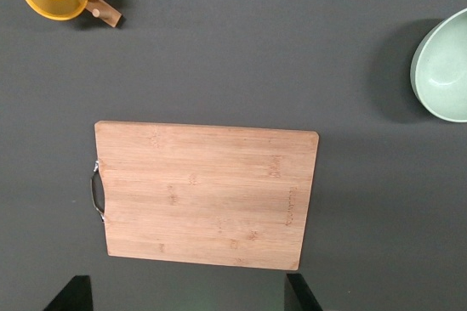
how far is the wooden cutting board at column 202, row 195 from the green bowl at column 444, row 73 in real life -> roughly 374 millimetres
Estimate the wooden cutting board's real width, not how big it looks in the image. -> roughly 325 millimetres
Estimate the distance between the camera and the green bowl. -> roughly 435 millimetres
